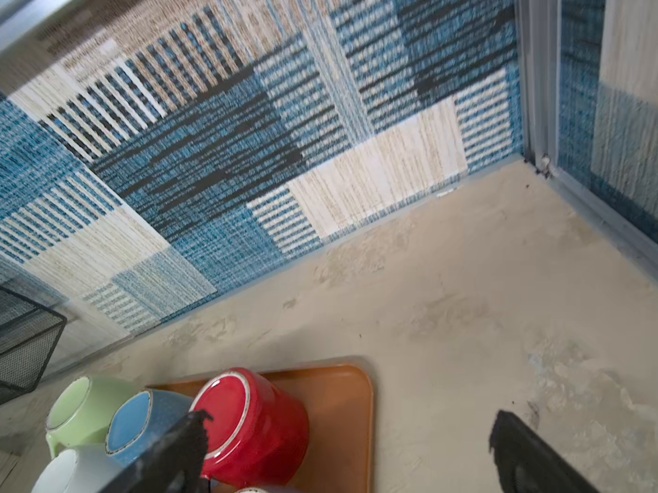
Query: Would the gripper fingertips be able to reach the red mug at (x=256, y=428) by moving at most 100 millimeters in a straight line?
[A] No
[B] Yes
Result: A
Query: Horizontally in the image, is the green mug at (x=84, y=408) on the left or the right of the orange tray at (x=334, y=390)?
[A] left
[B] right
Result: A
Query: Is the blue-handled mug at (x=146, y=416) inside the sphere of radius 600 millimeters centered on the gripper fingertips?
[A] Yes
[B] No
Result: A
